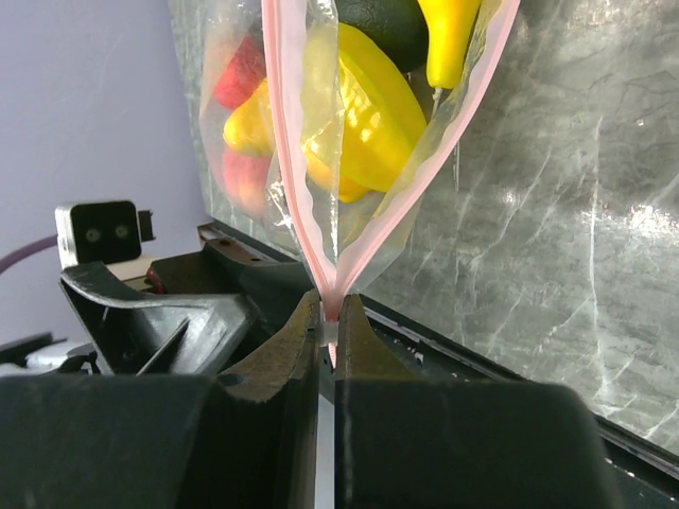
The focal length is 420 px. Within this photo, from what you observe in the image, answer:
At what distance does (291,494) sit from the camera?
7.4 centimetres

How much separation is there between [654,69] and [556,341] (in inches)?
5.38

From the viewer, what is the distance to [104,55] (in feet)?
1.864

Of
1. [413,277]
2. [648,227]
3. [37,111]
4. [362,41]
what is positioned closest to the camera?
[648,227]

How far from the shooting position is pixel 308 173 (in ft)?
0.446

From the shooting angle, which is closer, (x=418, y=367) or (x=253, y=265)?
(x=253, y=265)

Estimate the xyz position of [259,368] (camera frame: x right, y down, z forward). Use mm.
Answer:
(-17, 23, 82)

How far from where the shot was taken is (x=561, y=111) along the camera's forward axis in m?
0.193

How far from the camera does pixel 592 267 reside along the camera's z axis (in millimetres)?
200

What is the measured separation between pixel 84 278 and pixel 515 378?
252 mm

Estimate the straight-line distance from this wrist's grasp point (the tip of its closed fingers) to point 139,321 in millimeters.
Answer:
114

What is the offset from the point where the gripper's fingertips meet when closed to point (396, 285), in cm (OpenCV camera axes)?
(4.3, 0.8, 17.6)

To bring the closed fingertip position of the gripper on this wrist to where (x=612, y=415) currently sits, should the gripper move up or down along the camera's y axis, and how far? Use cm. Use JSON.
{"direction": "down", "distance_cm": 6.5}

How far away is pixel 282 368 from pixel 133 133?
0.641 metres

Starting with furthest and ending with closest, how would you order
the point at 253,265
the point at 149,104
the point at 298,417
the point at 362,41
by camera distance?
the point at 149,104 > the point at 253,265 > the point at 362,41 > the point at 298,417

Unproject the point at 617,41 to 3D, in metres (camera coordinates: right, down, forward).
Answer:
(0.110, -0.086, 0.168)

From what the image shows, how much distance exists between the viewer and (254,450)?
0.053 metres

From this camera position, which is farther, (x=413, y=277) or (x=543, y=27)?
(x=413, y=277)

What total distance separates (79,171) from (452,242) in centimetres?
55.7

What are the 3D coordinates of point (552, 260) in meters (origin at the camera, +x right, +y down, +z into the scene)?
(0.106, 0.004, 0.215)

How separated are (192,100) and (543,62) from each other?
0.519 meters

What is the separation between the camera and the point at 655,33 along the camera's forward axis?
0.517ft

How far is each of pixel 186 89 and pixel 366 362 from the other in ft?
2.031

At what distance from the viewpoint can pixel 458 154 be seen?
0.245 m

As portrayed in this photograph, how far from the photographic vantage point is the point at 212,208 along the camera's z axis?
64.1cm

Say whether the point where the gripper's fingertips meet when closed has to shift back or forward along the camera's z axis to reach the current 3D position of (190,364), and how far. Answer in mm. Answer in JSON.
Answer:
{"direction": "forward", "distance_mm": 32}

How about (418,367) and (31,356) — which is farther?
(31,356)
